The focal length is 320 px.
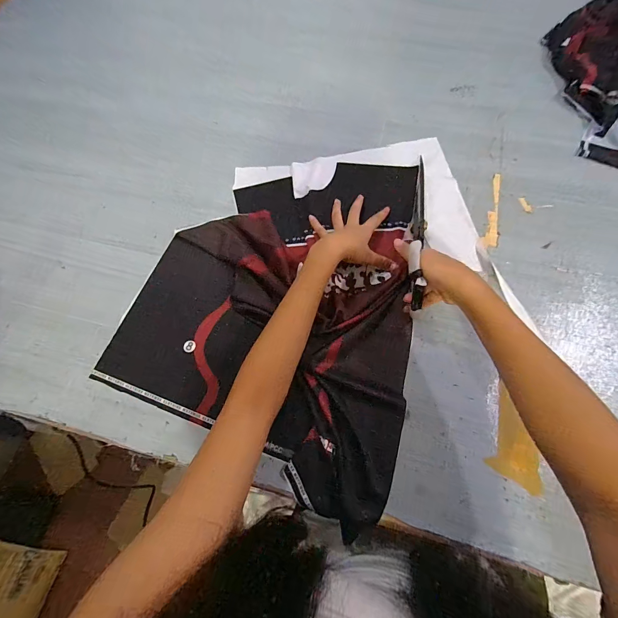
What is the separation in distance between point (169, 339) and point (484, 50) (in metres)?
0.811

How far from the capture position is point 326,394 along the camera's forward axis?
16.18 inches

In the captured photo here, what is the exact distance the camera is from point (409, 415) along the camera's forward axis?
41.2 centimetres

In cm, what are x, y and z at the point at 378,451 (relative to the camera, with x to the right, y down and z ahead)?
(8.5, 17.4, 39.4)

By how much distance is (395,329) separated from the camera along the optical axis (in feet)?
1.476

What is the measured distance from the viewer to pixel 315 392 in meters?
0.414

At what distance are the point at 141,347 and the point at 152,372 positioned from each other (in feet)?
0.134

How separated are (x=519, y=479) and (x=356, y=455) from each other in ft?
0.622

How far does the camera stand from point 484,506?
37.2 centimetres

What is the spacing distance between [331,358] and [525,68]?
70.0 cm

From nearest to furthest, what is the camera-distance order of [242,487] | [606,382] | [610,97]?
1. [242,487]
2. [606,382]
3. [610,97]

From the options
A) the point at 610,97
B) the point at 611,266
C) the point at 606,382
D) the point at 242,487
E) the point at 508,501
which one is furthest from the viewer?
the point at 610,97

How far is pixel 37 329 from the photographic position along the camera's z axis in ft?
1.583

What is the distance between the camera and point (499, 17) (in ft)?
2.302

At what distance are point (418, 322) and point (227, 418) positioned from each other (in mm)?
285

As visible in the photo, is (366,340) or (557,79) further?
(557,79)

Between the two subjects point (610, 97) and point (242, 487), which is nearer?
point (242, 487)

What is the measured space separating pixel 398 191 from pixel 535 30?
1.731 feet

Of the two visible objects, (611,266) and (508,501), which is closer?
(508,501)

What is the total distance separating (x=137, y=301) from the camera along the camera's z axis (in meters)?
0.485

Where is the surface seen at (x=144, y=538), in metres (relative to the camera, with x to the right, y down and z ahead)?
(-0.117, 0.164, 0.230)

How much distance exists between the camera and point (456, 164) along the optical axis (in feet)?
1.848

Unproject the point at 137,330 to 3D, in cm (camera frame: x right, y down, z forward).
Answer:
(-24.9, 3.1, 46.8)
